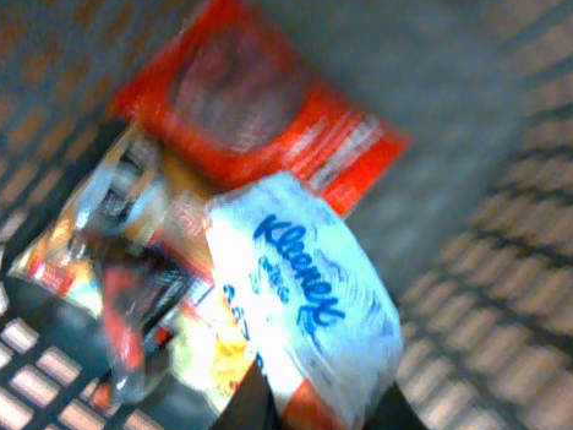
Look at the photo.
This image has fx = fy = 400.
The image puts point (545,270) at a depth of 7 inches.
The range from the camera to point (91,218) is 10 inches.
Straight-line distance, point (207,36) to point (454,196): 8 inches.
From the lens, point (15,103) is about 8 inches away.
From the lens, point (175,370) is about 11 inches away.
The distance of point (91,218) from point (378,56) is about 9 inches.
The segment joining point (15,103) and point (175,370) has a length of 8 inches.
